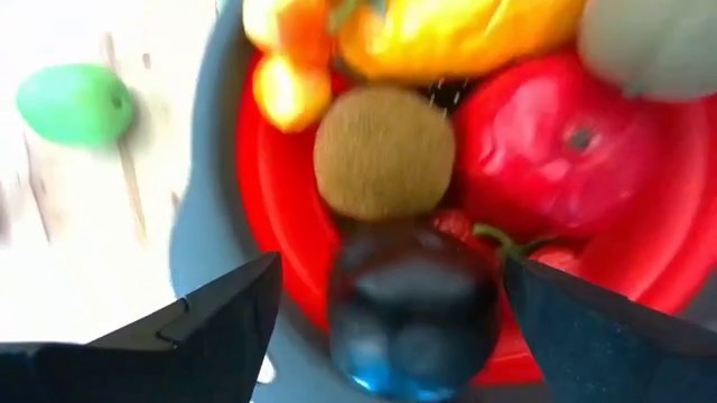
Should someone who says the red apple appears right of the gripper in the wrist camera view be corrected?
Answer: no
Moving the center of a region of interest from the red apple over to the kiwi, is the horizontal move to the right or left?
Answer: left
